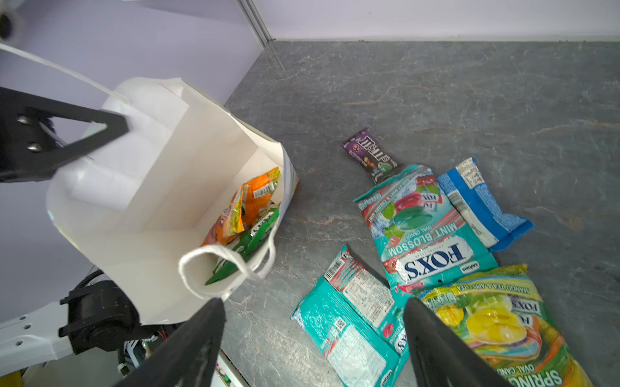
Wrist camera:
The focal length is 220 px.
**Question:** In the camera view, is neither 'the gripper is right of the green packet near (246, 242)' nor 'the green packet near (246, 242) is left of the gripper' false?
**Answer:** yes

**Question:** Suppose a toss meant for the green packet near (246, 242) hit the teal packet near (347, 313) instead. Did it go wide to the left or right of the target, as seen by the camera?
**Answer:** right

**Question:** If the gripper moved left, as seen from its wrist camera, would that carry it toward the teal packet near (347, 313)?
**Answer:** no

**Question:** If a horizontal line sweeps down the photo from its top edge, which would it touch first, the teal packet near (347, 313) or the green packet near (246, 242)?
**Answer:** the green packet

